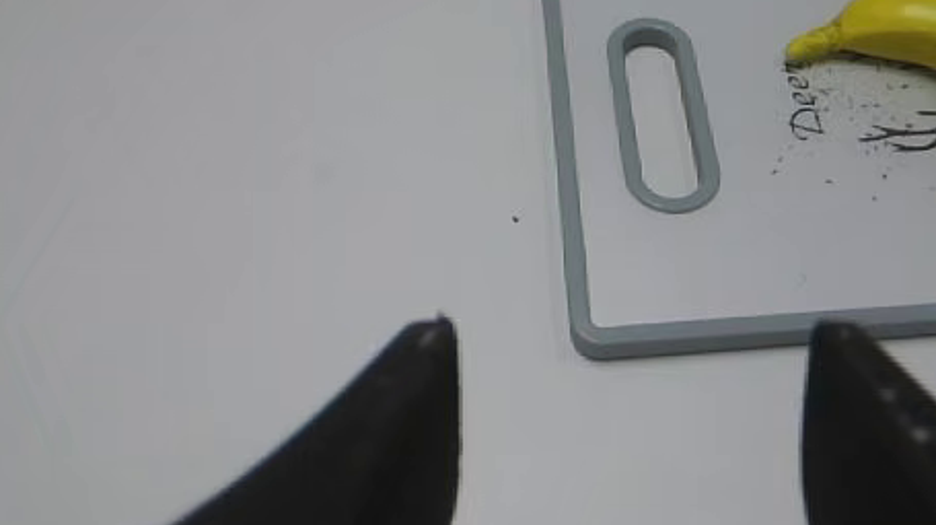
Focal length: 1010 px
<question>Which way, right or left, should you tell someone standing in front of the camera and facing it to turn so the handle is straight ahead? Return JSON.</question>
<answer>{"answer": "left"}</answer>
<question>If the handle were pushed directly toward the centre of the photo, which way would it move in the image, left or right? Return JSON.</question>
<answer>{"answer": "left"}</answer>
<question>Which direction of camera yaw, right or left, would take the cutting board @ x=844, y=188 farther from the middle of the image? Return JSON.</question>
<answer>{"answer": "left"}</answer>
